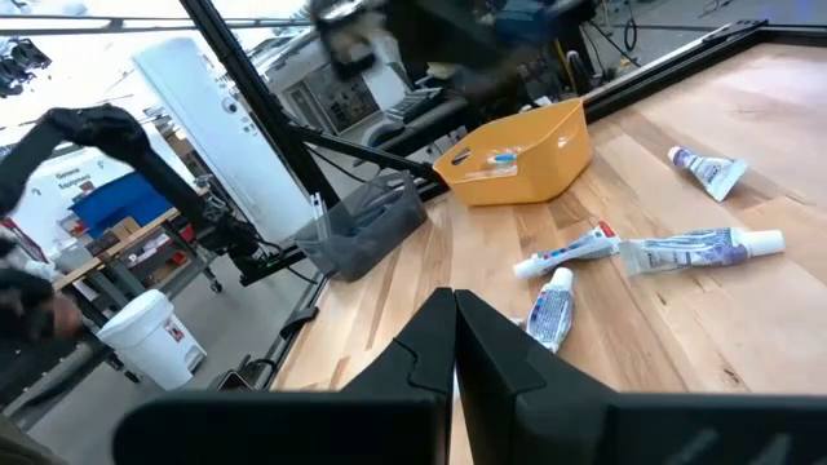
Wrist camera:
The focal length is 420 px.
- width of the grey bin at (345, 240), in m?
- 0.199 metres.
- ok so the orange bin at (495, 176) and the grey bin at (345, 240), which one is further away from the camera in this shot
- The grey bin.
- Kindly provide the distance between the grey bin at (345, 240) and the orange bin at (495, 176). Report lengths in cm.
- 24.0 centimetres.
